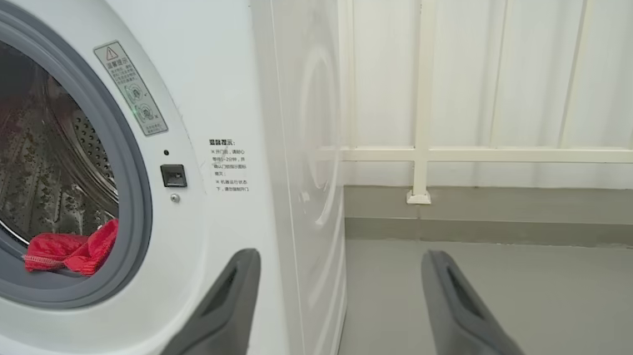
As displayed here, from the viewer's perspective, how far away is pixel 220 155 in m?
0.34

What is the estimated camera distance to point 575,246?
1.05 metres

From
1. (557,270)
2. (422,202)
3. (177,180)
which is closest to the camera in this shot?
(177,180)

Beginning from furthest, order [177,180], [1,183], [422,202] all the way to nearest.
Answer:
1. [422,202]
2. [1,183]
3. [177,180]

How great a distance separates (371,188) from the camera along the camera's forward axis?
1261 mm

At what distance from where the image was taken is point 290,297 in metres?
0.40

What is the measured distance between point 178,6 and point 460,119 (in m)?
1.02

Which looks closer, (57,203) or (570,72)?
(57,203)

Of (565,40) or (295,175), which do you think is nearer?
(295,175)

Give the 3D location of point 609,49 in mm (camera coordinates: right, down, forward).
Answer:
(775, -341, 1056)

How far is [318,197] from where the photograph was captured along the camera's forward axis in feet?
1.69

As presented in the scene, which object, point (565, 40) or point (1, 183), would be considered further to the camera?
point (565, 40)

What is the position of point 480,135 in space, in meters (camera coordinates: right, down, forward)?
(0.479, -0.123, 1.182)

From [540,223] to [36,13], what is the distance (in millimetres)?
1133

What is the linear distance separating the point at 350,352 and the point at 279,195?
0.50 metres

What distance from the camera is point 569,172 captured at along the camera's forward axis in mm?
1211

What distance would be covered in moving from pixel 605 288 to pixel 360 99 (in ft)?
2.51

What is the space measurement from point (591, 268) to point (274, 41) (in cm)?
99.0

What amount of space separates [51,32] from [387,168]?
3.209 feet

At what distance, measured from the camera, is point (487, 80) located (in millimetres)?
1130

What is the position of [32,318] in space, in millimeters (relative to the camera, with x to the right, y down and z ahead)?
(-341, 169, 476)

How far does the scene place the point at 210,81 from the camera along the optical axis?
0.32 metres

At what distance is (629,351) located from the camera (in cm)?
70.1
